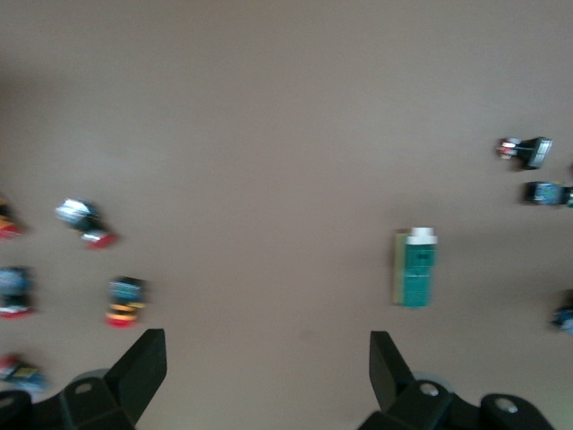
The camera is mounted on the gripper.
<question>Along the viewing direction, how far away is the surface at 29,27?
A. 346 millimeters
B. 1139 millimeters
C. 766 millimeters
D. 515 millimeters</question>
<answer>D</answer>
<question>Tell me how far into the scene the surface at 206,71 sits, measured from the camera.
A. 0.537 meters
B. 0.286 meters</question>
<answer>A</answer>
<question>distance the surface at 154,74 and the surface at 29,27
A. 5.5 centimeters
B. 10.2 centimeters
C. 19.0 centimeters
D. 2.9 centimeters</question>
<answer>C</answer>
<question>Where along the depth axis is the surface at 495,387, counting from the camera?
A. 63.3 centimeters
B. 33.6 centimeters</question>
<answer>A</answer>
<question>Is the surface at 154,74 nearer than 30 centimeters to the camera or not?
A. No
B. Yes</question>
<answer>A</answer>
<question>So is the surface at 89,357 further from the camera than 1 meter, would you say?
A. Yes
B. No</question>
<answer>B</answer>
